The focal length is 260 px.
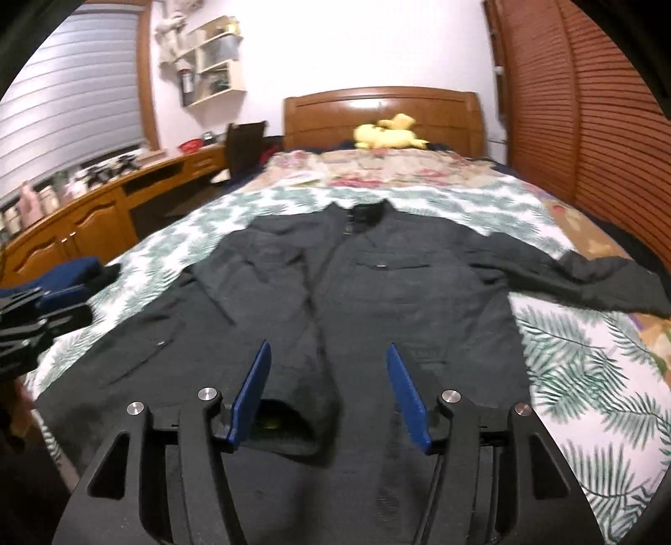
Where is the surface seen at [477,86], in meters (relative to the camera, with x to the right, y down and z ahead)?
(1.094, -1.412, 1.262)

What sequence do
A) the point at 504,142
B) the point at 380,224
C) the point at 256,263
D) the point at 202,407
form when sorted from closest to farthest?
1. the point at 202,407
2. the point at 256,263
3. the point at 380,224
4. the point at 504,142

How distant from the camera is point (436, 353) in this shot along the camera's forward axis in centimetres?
23.5

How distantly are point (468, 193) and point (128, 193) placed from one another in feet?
5.197

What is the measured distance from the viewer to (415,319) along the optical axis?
28.4cm

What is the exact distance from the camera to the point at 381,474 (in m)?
0.134

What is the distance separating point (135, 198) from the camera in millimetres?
1052

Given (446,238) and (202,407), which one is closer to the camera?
(202,407)

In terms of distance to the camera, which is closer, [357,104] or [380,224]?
[380,224]

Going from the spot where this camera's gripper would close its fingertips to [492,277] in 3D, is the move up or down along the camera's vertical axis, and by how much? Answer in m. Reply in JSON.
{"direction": "up", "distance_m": 0.037}

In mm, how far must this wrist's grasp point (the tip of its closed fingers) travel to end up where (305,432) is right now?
84

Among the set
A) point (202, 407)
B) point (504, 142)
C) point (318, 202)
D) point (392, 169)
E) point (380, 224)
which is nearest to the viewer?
point (202, 407)

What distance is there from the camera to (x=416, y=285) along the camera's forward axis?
33.6 cm

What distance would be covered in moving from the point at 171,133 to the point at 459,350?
2.330m

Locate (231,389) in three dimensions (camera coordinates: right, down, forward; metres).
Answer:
(-0.032, 0.037, 0.075)

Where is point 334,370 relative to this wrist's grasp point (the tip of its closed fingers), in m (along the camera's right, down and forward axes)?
(0.004, 0.050, 0.101)

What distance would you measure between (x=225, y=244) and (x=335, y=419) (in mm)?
409

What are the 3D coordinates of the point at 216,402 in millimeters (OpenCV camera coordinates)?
(-34, 38, 67)

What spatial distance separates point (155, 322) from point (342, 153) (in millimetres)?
1459

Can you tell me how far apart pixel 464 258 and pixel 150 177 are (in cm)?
161.5

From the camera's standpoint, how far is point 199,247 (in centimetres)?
55.4

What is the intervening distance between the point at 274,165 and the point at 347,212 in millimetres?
1114

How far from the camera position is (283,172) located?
132.8 cm

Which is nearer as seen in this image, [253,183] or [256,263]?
[256,263]

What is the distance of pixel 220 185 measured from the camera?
1.552 meters

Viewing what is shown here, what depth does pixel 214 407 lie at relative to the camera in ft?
0.213

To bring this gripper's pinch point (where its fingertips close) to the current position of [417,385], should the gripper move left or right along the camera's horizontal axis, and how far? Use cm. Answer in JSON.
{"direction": "right", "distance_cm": 2.9}
